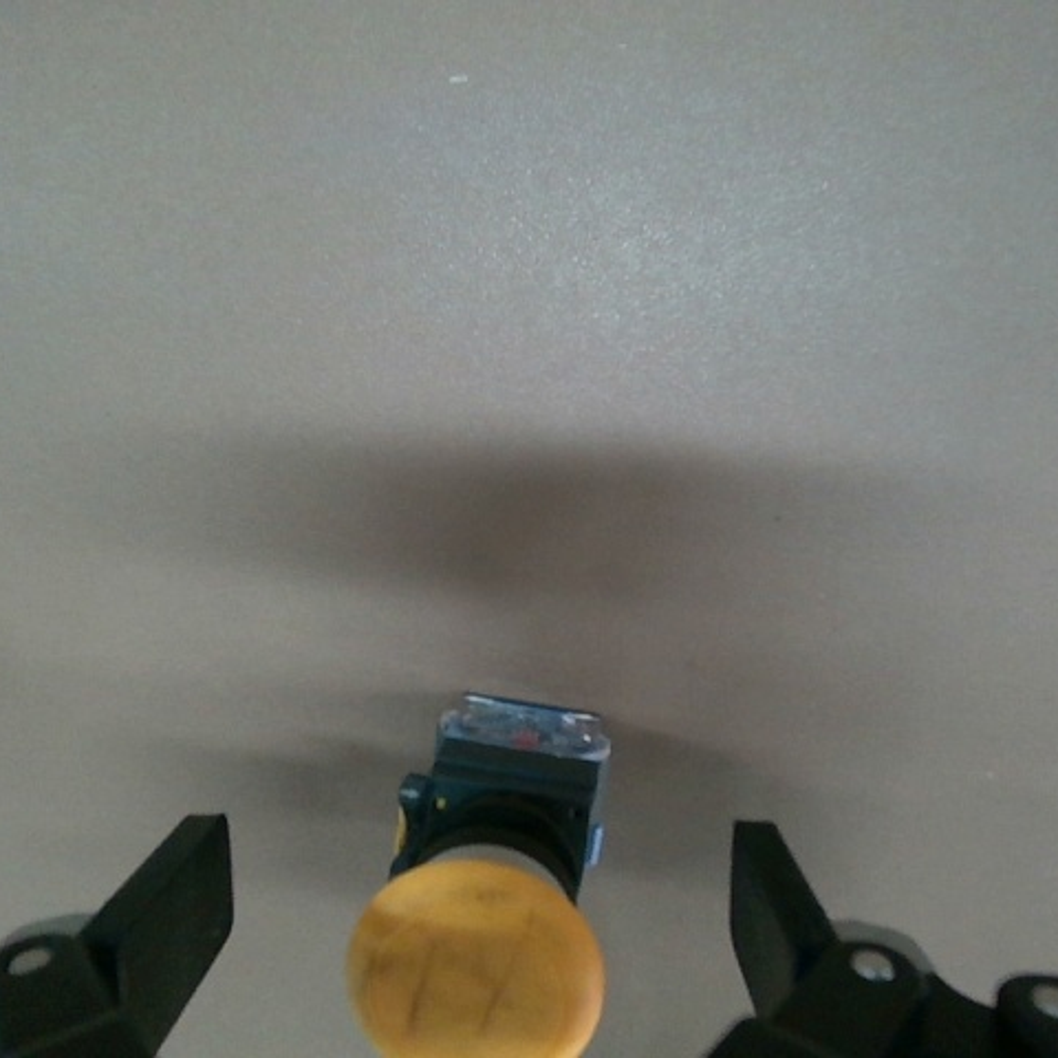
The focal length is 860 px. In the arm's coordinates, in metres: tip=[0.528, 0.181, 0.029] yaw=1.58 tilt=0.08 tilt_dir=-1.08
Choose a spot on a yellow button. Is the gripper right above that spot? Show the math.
Yellow button: at (474, 959)
Going straight down, the gripper lands at: (489, 842)
Error right in the picture ≈ 0.003 m
Error up in the picture ≈ 0.006 m (measured parallel to the ground, though from here the point appears below the landing spot)
Picture right, in the arm's axes = (cos(yaw), sin(yaw)) = (cos(1.58), sin(1.58)) = (-0.009, 1.000)
Picture up, in the arm's axes = (-sin(yaw), cos(yaw)) = (-1.000, -0.009)
Move = error right * picture right + error up * picture up = 0.003 * (-0.009, 1.000) + 0.006 * (-1.000, -0.009) = (-0.006, 0.003) m
Goal = tip + move = (0.528, 0.181) + (-0.006, 0.003) = (0.522, 0.184) m
Length of the move = sqrt((-0.006)^2 + 0.003^2) = 0.007 m
Lined up (within 0.02 m)? 0.007 < 0.02, so yes
